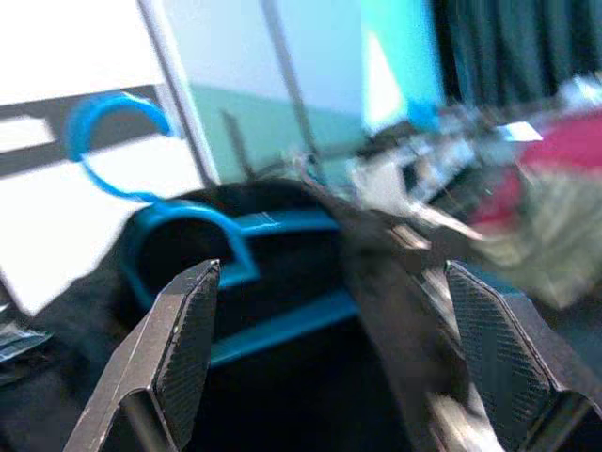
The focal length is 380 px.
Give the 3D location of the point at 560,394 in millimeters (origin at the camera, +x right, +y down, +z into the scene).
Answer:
(45, 30, 66)

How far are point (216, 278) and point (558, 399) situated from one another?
0.079m

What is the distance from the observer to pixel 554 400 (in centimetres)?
6.7

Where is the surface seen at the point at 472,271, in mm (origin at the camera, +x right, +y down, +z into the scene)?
(44, 13, 97)

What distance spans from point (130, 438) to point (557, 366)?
7.9 centimetres

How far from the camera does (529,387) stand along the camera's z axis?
73 mm

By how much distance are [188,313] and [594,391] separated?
7.8 centimetres

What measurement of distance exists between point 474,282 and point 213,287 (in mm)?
67

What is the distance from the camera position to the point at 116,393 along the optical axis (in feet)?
0.220

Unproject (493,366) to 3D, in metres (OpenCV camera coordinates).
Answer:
(0.044, 0.033, 0.086)

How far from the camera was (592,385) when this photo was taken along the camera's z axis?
0.218 ft

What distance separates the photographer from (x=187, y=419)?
80 millimetres

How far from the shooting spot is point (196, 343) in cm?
8.3

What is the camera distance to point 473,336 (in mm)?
96

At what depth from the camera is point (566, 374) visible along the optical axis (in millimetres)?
68

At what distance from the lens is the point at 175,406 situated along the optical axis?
74mm
